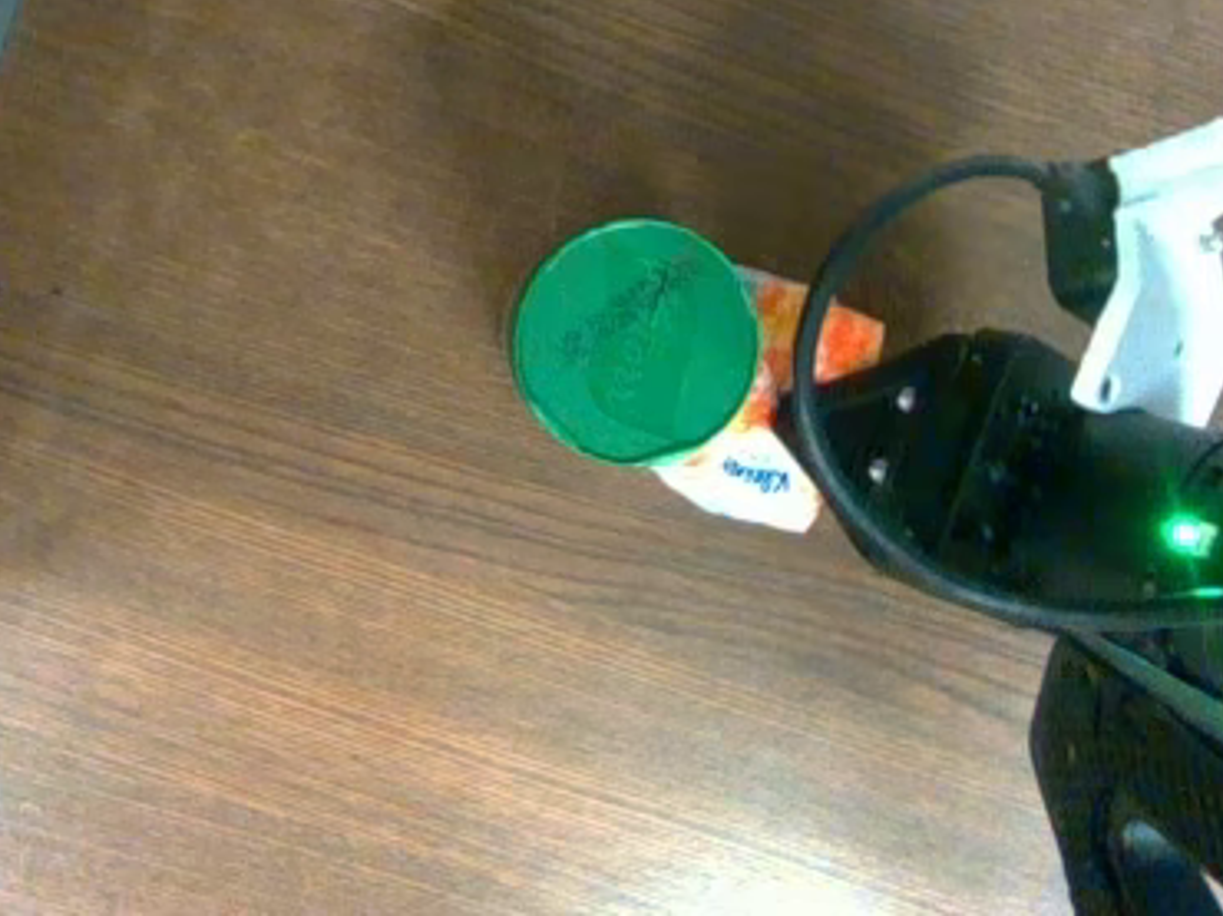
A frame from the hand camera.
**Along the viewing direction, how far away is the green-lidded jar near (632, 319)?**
Approx. 28.6cm.

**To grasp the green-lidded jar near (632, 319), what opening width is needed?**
Approx. 6.5cm.

